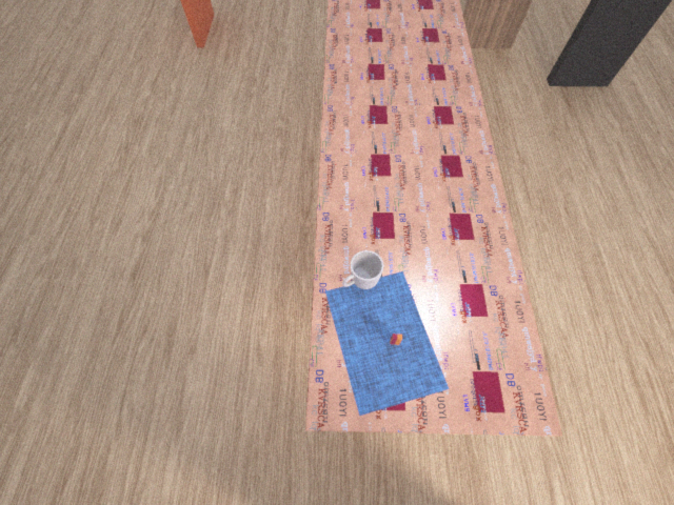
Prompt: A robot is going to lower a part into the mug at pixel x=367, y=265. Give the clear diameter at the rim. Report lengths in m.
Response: Roughly 0.081 meters

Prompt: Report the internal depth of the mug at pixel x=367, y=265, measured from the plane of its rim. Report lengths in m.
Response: Roughly 0.072 meters

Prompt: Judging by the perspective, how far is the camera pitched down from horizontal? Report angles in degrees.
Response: Roughly 62 degrees

